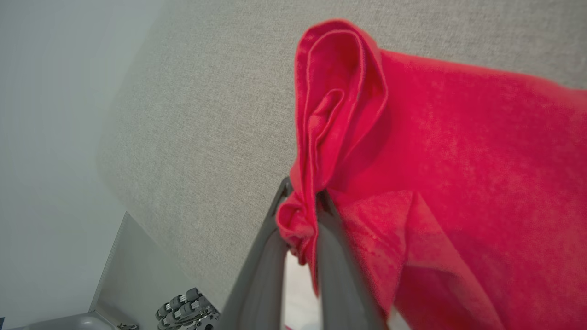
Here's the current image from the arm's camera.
Operator: The point at column 252, row 34 is further than the point at column 533, row 29 by how much? Use inches.
Robot: Around 4.5 inches.
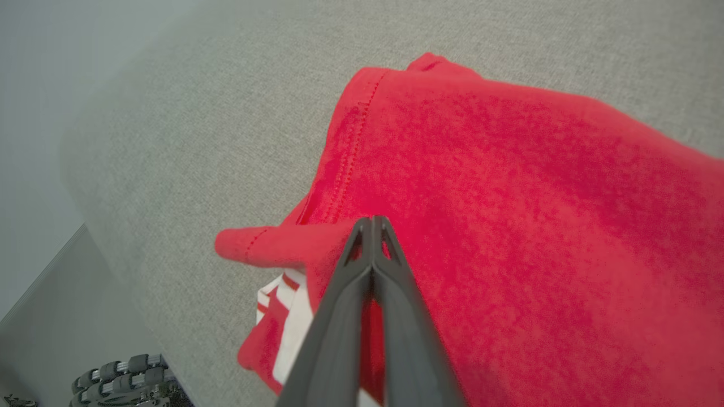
Operator: The point at column 220, row 14 is further than the point at column 215, row 303 by how much? Use inches.
Robot: Around 6.3 inches.
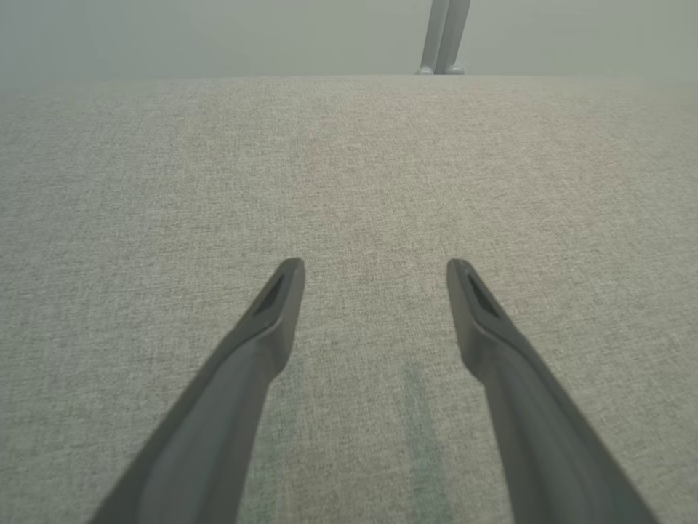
Operator: The point at column 198, row 231 is further than the point at column 94, row 421 by how much? Use inches.
Robot: Around 2.0 inches.
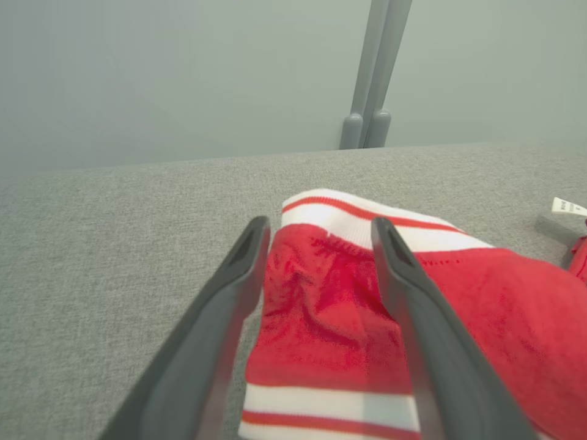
Operator: The point at column 38, row 121 is further than the point at column 553, row 252 by how much? Use inches.
Robot: Around 9.9 inches.
